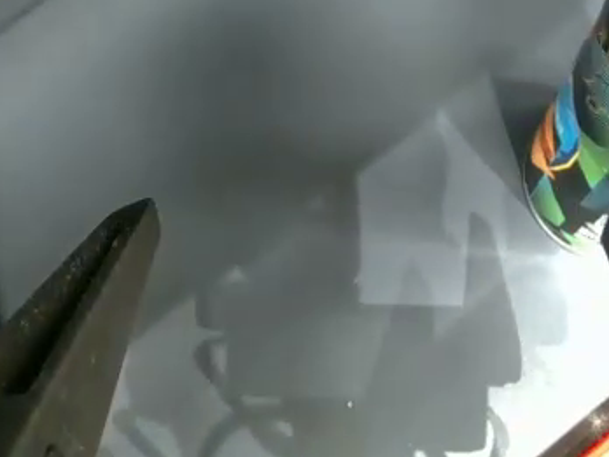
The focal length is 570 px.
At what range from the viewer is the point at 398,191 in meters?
0.218

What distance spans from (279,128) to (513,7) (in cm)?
10.6

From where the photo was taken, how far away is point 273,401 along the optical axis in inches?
8.08

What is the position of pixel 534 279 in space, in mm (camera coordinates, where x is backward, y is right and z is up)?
(-202, 83, -18)

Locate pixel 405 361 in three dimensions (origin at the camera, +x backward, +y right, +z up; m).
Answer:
(-0.201, 0.036, -0.048)

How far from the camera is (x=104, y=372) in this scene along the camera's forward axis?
10.2 centimetres

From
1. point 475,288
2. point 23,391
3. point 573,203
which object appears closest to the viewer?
point 23,391

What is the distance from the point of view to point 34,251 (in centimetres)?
23.6

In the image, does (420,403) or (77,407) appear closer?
(77,407)

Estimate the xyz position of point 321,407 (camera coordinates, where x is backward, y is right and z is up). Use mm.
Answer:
(-202, 6, -64)

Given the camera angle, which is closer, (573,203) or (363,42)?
(573,203)

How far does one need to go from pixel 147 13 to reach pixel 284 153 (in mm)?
91

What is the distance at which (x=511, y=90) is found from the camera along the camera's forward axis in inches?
8.72

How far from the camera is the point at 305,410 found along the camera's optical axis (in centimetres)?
20.3

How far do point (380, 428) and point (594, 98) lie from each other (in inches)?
4.99

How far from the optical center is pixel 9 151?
250 mm

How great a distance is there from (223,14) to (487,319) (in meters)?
0.165

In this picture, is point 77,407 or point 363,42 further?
point 363,42

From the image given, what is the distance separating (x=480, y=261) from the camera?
207 millimetres

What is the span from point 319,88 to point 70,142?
0.106 m

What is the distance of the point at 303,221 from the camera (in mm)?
221

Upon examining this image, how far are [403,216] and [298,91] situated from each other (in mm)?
67

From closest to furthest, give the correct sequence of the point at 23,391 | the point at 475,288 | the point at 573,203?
the point at 23,391 < the point at 573,203 < the point at 475,288
